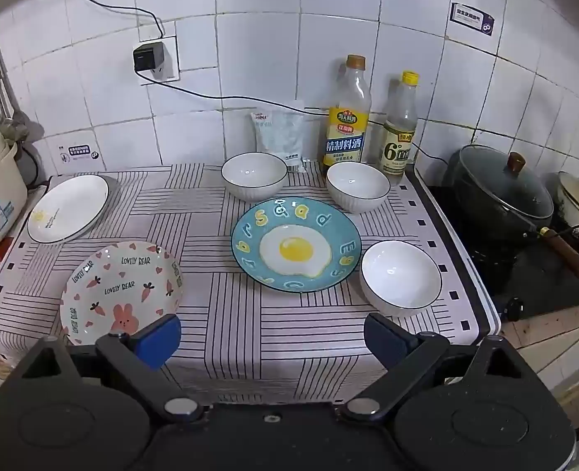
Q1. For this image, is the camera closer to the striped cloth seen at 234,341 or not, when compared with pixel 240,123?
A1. Yep

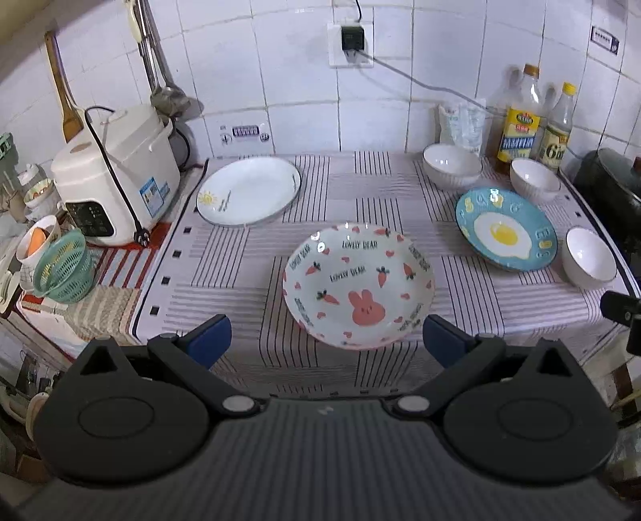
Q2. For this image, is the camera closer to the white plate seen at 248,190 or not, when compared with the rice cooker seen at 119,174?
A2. Nope

